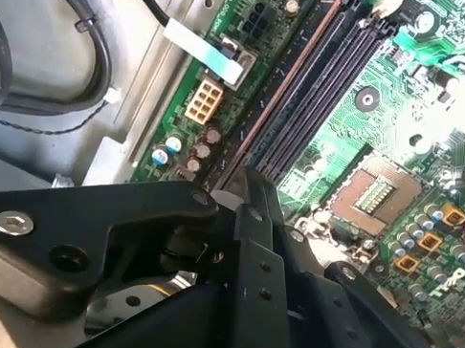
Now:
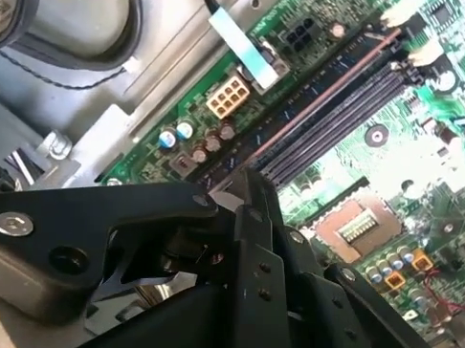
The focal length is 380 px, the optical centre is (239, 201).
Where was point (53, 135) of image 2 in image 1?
[56, 179]
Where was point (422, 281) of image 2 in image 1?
[460, 236]
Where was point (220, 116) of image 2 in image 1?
[202, 121]
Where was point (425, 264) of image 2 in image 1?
[458, 218]
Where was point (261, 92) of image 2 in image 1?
[234, 88]
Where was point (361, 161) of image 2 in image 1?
[358, 128]
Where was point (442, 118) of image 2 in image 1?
[432, 62]
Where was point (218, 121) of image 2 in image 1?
[203, 127]
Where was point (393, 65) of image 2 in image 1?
[361, 23]
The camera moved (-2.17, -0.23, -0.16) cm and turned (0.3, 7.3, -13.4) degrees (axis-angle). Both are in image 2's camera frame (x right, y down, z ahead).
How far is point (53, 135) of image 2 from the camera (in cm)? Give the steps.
Same point in image 1: (56, 179)
Lens distortion: small
Without the rotation = (56, 179) rotated by (-0.3, -7.3, 13.4) degrees = (4, 129)
Disparity in x = 4 - 53 = -49 px
Pixels from centre = 4 - 239 = -235 px
Depth = (focal length × move right - pixels from centre × move ahead) / disparity = (380 × (-2.17) - (-235) × (-0.16)) / (-49) = (-824.6 - 37.6) / (-49) = -862.2 / (-49) = 17.6 cm
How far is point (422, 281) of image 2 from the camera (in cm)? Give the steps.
Same point in image 1: (460, 236)
Lens distortion: small
Without the rotation = (460, 236) rotated by (-0.3, -7.3, 13.4) degrees = (387, 278)
Disparity in x = 387 - 422 = -35 px
Pixels from centre = 387 - 239 = 148 px
Depth = (focal length × move right - pixels from centre × move ahead) / disparity = (380 × (-2.17) - 148 × (-0.16)) / (-35) = (-824.6 - (-23.68)) / (-35) = -800.92 / (-35) = 22.9 cm
